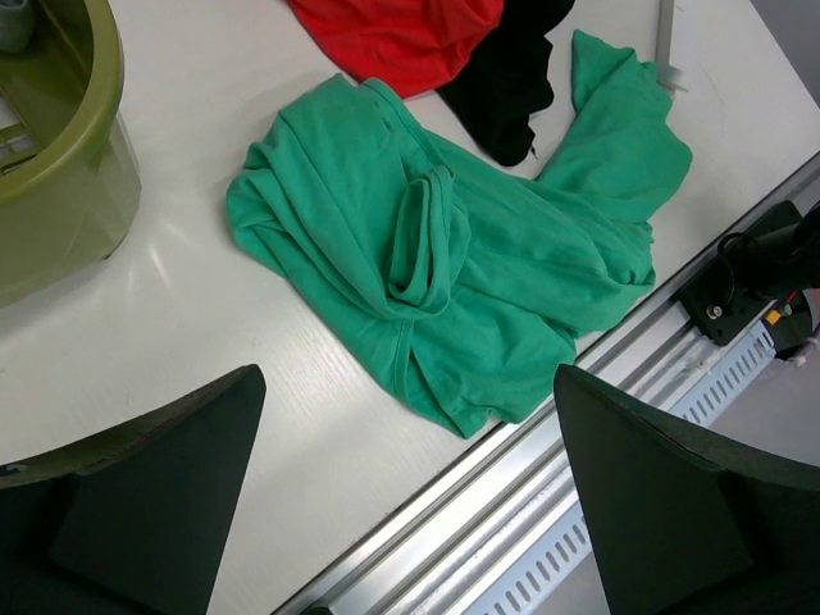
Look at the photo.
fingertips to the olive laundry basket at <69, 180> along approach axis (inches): 3.9
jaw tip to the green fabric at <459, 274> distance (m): 0.247
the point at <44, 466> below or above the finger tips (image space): below
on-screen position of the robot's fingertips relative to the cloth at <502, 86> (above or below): below
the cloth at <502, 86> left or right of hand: right
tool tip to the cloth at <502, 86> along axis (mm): 344
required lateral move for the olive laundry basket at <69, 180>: left
